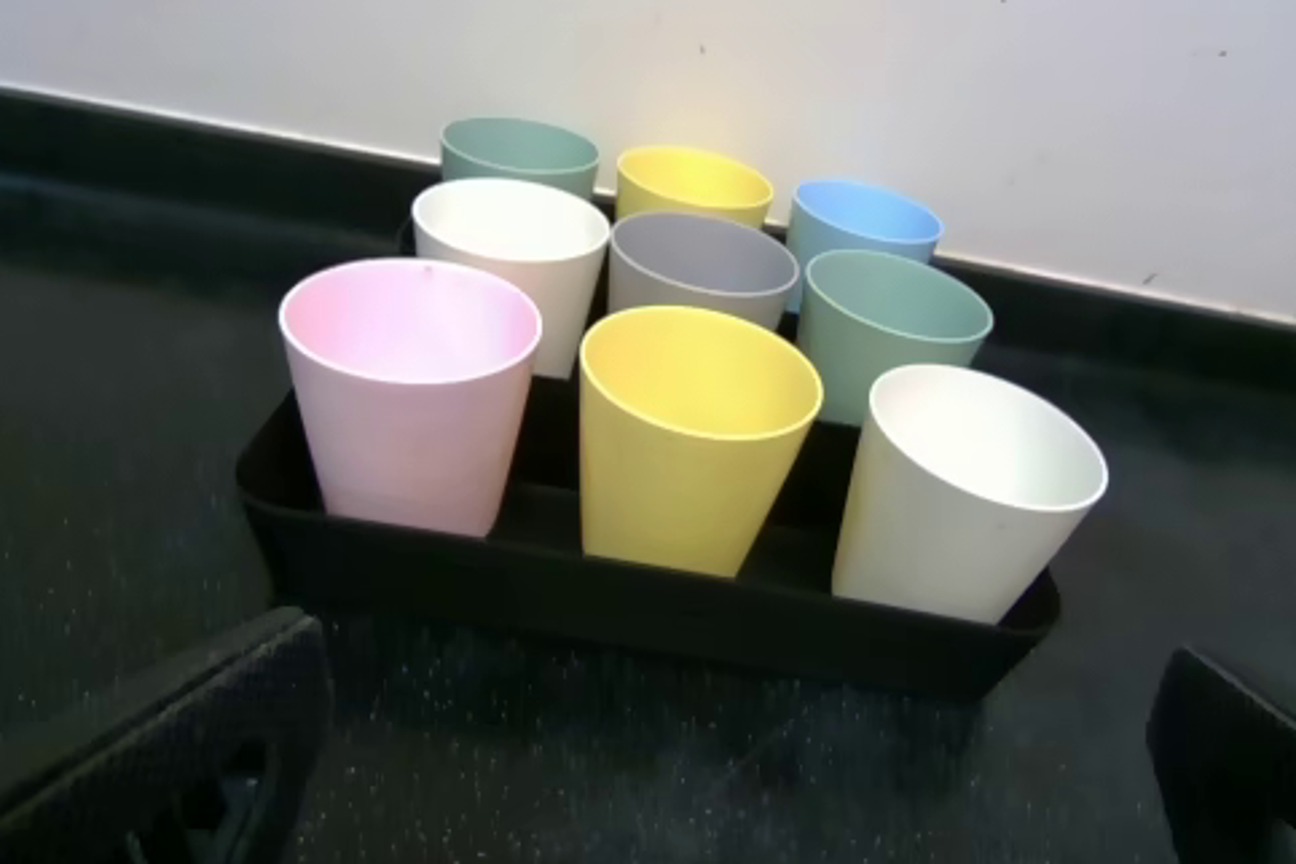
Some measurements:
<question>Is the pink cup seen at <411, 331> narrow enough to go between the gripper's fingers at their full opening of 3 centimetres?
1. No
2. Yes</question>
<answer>1. No</answer>
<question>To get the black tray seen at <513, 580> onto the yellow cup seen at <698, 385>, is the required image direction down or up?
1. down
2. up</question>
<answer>2. up</answer>
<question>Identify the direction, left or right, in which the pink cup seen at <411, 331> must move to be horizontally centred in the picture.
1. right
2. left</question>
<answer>1. right</answer>
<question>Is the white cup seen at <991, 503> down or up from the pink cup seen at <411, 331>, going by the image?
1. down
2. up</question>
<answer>1. down</answer>
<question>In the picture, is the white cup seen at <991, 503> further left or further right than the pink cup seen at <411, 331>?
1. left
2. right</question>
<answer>2. right</answer>
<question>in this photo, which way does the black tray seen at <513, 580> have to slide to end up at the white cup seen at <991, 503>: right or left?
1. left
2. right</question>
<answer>2. right</answer>
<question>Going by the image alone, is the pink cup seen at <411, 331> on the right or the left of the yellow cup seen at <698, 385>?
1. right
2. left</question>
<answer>2. left</answer>
